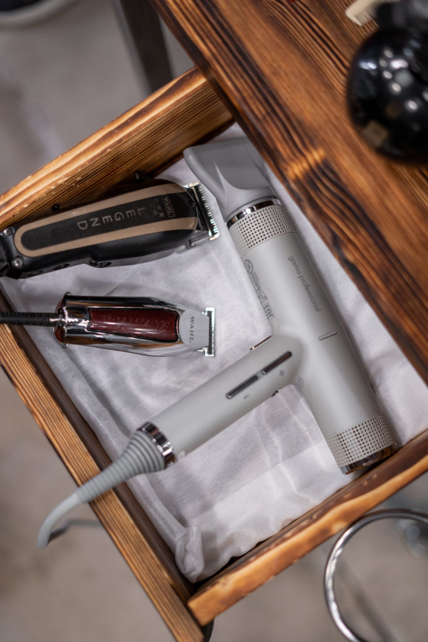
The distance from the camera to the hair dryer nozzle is 54.2 centimetres.
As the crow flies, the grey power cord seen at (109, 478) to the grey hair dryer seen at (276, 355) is 15.1 centimetres.
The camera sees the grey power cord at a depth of 46.8 centimetres.
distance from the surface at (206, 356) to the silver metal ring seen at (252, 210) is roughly 12.9 centimetres
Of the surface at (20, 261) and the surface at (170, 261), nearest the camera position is the surface at (20, 261).
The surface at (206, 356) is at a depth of 57.7 centimetres.
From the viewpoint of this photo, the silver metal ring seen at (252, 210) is 53.4 centimetres away.
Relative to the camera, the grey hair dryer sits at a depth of 51.5 centimetres.
